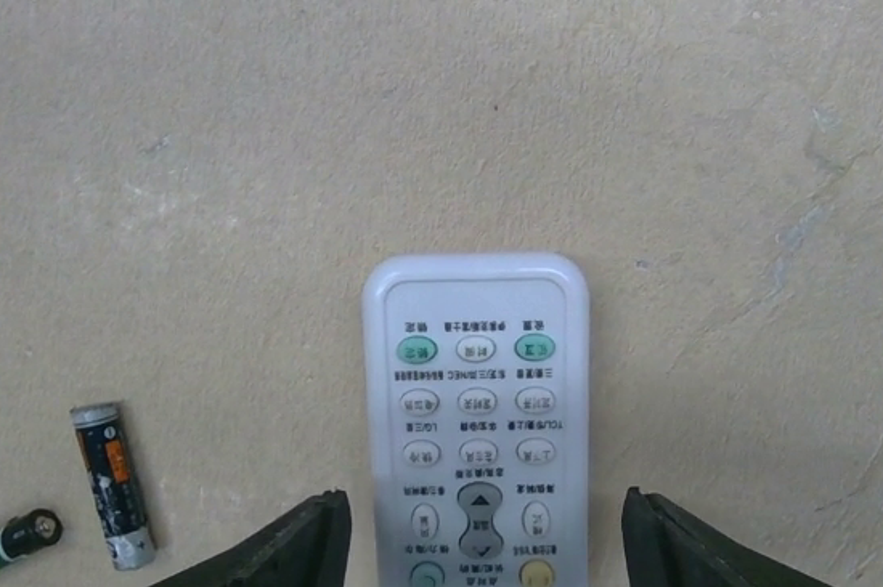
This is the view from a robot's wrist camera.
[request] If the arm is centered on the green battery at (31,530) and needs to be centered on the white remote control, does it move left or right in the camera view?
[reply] right
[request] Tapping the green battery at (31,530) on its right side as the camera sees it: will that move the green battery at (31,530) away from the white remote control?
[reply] yes
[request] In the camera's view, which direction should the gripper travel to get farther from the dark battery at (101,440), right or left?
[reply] right
